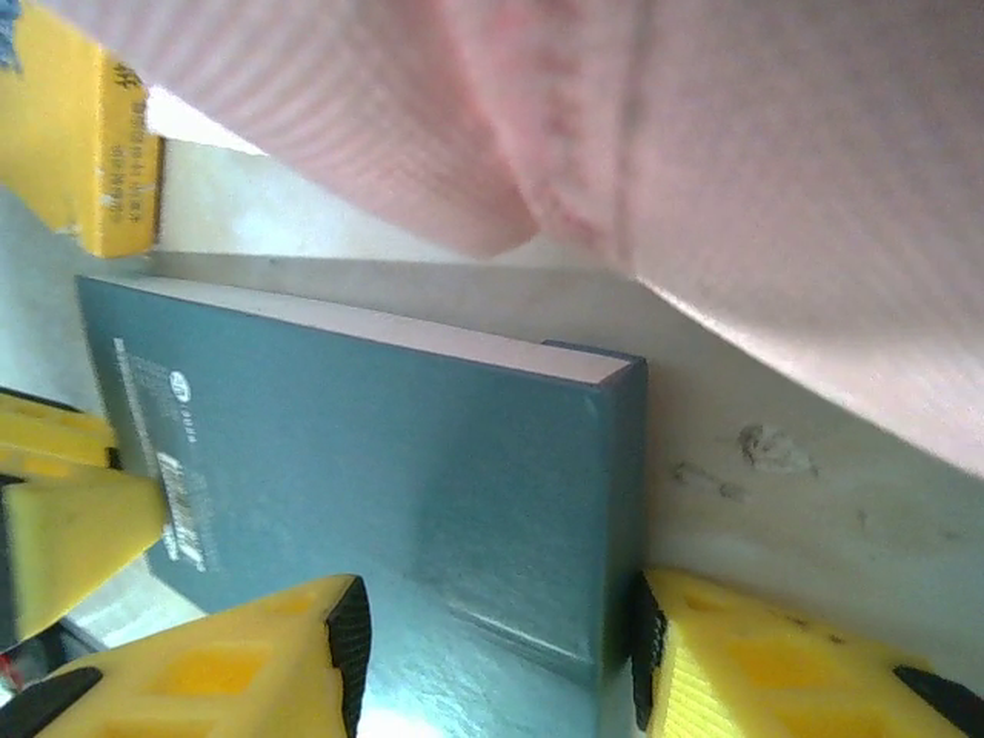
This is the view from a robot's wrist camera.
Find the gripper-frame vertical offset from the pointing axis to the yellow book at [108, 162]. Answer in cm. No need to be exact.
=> 6 centimetres up
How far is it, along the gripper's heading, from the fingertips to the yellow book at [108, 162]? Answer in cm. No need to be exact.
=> 6 centimetres
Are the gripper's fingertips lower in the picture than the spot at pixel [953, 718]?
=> no
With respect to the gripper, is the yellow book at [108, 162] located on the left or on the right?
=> left
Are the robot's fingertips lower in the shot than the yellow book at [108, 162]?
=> yes
